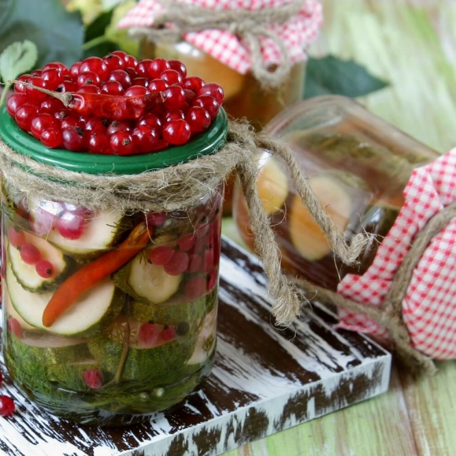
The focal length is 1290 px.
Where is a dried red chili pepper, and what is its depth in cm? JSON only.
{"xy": [105, 103], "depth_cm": 46.0}
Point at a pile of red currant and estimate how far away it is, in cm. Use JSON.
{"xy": [116, 81], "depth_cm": 48.1}
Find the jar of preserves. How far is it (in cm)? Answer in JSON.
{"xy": [114, 289], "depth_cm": 47.4}
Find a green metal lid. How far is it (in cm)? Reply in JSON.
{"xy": [105, 160], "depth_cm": 45.6}
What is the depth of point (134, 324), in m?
0.482
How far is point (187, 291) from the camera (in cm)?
49.0
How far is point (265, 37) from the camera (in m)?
0.642
